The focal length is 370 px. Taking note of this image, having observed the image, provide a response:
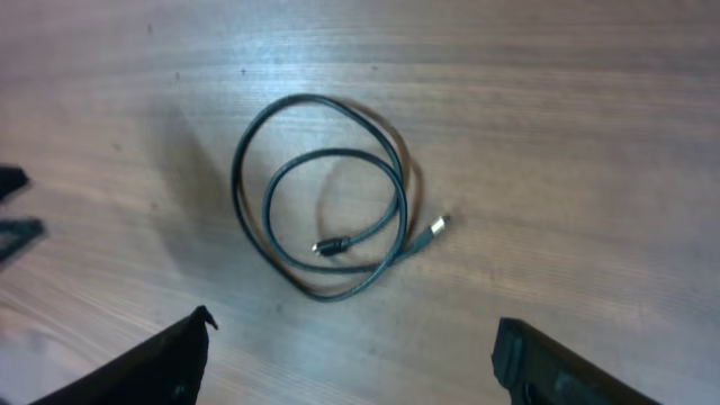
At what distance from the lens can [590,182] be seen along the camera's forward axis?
22.2 centimetres

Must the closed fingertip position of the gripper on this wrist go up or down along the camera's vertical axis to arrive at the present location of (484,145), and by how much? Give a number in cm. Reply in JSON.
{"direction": "up", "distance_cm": 7.2}

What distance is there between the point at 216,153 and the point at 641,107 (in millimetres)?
321

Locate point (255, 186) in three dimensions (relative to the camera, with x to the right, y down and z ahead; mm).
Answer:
(-89, -13, 325)

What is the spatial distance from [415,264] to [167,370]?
0.220m

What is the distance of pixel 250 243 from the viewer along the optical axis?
0.340 meters

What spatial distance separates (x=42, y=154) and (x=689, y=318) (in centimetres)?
65.3

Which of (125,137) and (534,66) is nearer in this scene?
(534,66)

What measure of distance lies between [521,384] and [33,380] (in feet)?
2.553

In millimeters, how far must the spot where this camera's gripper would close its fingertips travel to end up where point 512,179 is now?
184

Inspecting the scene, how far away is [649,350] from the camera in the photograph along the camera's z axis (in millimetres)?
224

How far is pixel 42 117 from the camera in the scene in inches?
17.40

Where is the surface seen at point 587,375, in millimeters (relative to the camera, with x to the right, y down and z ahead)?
(41, 31, 64)

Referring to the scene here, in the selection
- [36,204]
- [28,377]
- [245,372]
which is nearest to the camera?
[245,372]

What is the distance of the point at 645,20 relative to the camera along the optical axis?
0.198m

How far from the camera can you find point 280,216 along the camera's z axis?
320 mm

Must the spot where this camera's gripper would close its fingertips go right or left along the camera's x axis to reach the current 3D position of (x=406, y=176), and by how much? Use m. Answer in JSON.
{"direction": "right", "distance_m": 0.037}

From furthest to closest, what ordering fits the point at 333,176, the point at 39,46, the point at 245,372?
the point at 39,46 > the point at 245,372 > the point at 333,176

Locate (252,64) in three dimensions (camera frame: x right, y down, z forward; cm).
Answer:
(-8.7, -11.4, 30.4)

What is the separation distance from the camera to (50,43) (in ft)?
1.342

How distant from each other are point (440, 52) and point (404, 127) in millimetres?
55

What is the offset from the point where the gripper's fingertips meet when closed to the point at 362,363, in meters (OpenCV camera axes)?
(0.006, 0.105, 0.218)

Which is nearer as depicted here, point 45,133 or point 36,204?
point 45,133

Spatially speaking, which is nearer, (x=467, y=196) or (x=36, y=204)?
(x=467, y=196)

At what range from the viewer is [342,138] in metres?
0.283

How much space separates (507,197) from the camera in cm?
24.2

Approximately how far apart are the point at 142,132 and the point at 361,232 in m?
0.258
